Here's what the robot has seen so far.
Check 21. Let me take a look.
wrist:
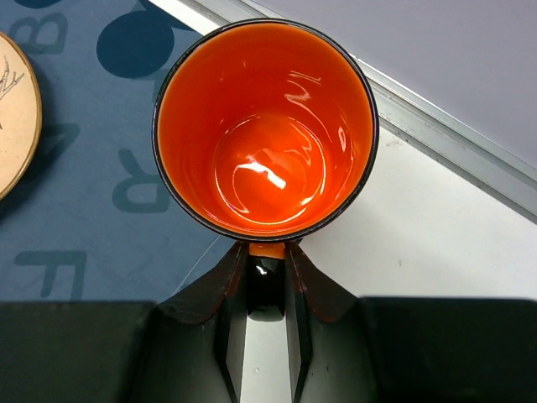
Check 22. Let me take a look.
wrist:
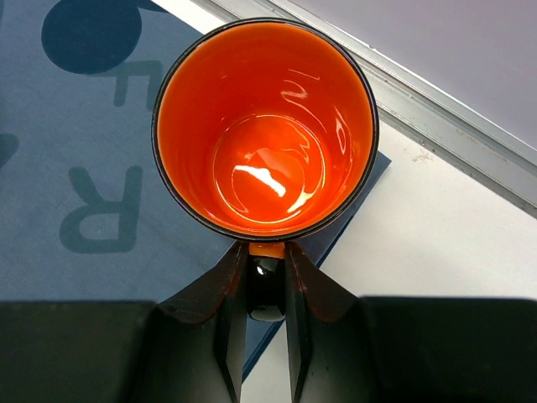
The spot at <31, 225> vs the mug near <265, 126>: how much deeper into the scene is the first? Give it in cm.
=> around 3.3 centimeters
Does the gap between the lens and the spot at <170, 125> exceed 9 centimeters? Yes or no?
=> yes
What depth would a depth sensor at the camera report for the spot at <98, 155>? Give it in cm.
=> around 21.1 centimeters
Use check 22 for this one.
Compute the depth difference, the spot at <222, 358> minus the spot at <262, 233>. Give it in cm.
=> around -6.6 centimeters
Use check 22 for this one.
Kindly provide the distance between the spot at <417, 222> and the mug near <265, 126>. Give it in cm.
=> around 11.8 centimeters
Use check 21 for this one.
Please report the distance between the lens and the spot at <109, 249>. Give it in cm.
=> around 24.8 centimeters
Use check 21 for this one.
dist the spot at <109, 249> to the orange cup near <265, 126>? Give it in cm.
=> around 16.1 centimeters
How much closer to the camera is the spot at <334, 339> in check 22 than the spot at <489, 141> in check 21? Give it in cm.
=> 22.9 centimeters
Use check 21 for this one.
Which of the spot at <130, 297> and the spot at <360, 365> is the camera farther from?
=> the spot at <130, 297>
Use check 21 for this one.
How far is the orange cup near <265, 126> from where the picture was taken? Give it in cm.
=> around 16.7 centimeters
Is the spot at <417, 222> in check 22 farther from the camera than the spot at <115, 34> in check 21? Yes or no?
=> no
